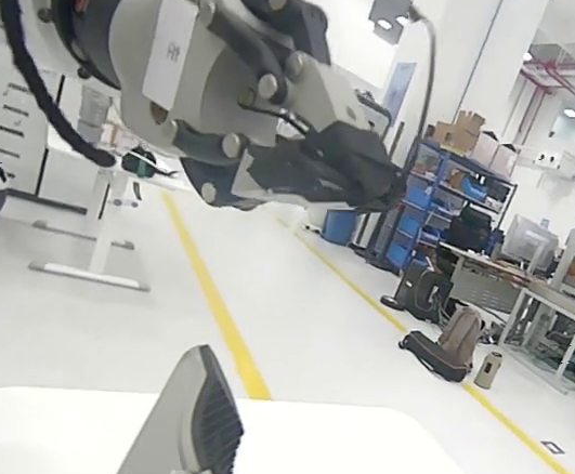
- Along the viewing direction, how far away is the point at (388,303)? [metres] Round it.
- Around 4.1 m.
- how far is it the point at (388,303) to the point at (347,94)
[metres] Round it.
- Around 4.1 m.
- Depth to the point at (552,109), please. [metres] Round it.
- Around 6.7 m.
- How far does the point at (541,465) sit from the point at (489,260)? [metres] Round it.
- Around 2.2 m.
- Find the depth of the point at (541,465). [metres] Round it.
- Around 2.1 m.
